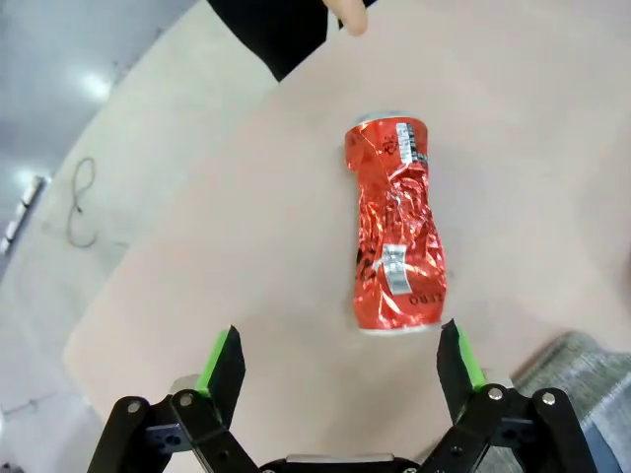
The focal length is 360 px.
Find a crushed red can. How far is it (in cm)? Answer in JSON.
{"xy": [396, 228], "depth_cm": 19.5}
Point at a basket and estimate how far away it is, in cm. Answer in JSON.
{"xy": [580, 363], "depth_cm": 16.8}
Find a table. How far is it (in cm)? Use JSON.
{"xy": [228, 286], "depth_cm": 25.3}
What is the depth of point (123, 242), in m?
1.29
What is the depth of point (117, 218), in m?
1.30
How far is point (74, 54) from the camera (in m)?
1.25
